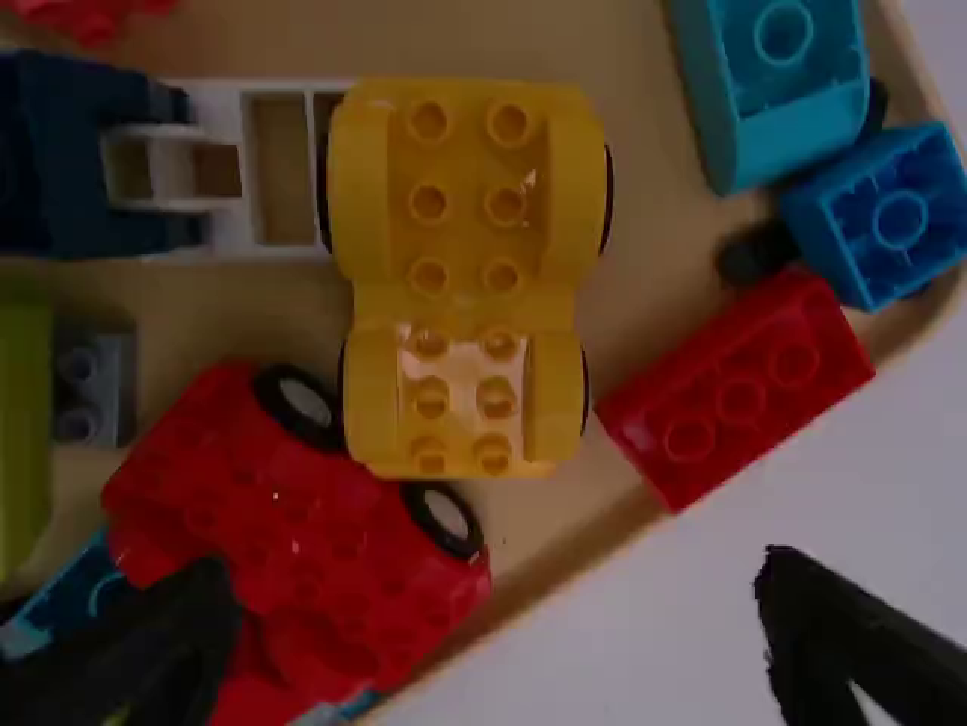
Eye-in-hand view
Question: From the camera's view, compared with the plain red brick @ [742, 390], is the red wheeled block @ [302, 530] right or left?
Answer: left

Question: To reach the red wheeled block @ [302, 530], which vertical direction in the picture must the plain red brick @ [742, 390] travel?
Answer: down

